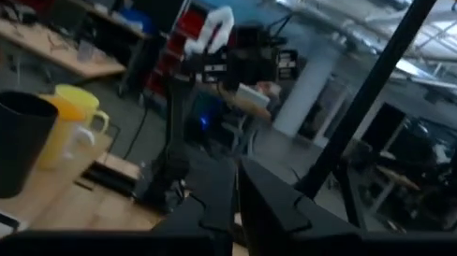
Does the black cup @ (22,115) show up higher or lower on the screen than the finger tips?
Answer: higher
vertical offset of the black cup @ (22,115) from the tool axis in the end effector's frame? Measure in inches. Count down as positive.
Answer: 2.3
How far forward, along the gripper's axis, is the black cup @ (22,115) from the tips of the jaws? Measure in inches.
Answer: 9.4
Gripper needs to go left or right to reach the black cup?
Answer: left
